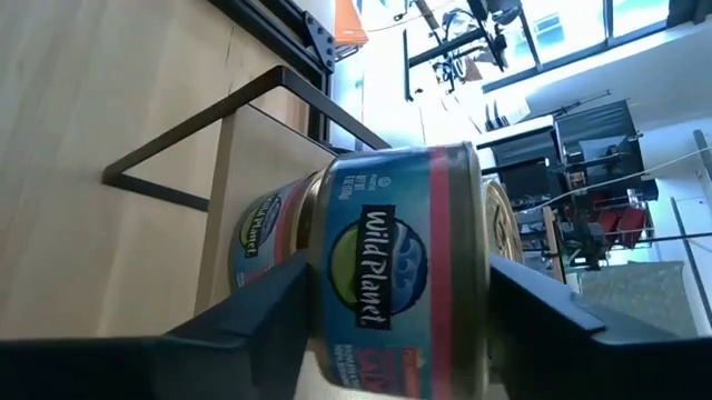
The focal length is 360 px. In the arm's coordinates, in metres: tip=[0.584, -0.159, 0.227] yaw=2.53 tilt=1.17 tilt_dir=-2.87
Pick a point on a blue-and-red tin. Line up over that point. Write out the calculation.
Blue-and-red tin: at (406, 267)
Where the gripper would land: (79, 311)
Offset right in the image ≈ -0.019 m (as if seen from straight overhead; perspective puts the point's pixel right of the landing spot)
Offset up in the image ≈ -0.007 m (as if seen from straight overhead; perspective puts the point's pixel above the landing spot)
Image right, in the arm's axes = (cos(yaw), sin(yaw)) = (cos(2.53), sin(2.53)) = (-0.819, 0.574)
Image up, in the arm's axes = (-sin(yaw), cos(yaw)) = (-0.574, -0.819)
Move = offset right × image right + offset up × image up = -0.019 × (-0.819, 0.574) + (-0.007) × (-0.574, -0.819) = (0.020, -0.005) m
Goal = tip + move = (0.584, -0.159) + (0.020, -0.005) = (0.604, -0.164) m
Distance to move = √(0.020² + (-0.005)²) = 0.021 m
Lined up to begin with (within 0.02 m)? 0.021 ≥ 0.02, so no
